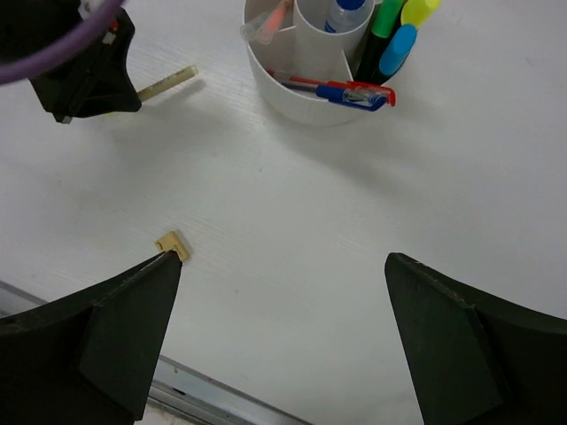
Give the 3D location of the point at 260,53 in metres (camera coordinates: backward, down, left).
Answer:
(-0.306, -0.139, 0.018)

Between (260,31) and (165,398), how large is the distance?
0.366m

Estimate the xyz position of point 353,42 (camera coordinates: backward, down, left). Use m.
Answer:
(-0.282, -0.137, -0.060)

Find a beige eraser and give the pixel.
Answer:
[173, 244]

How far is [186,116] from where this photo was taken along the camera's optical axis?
0.380 m

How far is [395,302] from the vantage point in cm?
13.6

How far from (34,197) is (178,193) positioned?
0.518 ft

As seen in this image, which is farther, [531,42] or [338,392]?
[531,42]

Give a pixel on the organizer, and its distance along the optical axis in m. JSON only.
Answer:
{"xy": [306, 108], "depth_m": 0.307}

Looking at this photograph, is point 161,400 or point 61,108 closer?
point 61,108

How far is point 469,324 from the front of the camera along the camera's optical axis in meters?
0.081

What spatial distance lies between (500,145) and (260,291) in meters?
0.304

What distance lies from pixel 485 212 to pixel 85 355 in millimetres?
394

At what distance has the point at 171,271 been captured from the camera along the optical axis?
5.57 inches

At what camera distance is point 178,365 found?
0.362m

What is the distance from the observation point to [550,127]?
376 mm

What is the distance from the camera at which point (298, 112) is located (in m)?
0.327

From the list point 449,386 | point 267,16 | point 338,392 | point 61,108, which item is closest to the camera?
point 449,386

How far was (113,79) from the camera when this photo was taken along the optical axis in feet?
0.976

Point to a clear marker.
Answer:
[341, 13]
